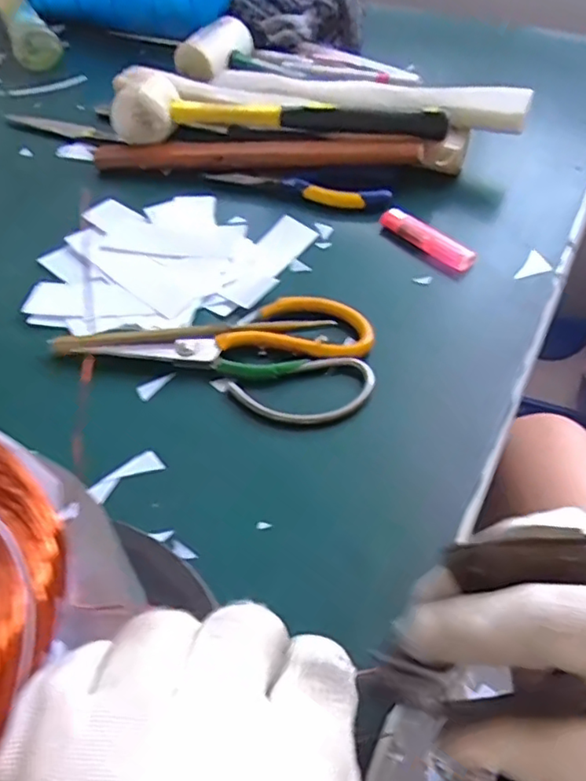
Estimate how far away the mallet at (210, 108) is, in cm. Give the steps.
Edge pixels: (110, 112), (442, 112)
True span: about 28.5 cm
Apparent span = 442 - 110 = 332 px
Focal length: about 600 px
Depth = focal length * true span / apparent span = 600 * 28.5 / 332 = 51.5 cm
